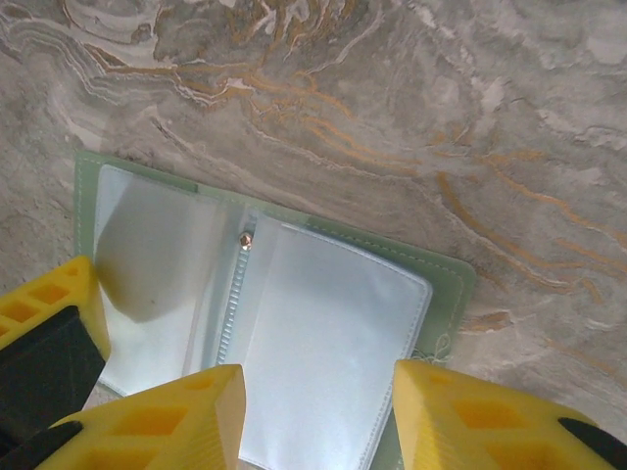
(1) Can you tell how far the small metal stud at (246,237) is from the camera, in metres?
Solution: 0.145 m
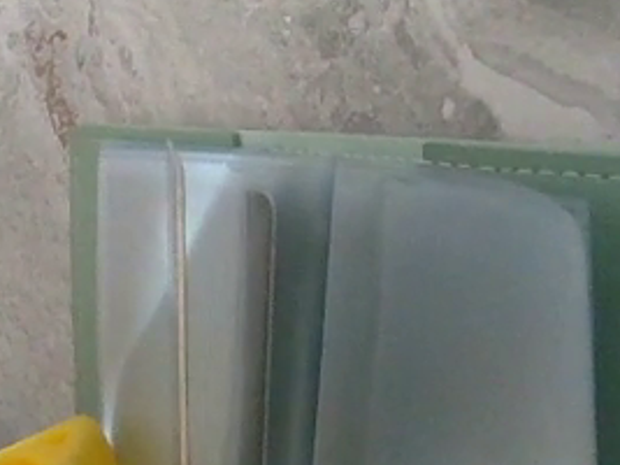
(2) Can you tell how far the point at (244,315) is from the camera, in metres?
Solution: 0.134 m
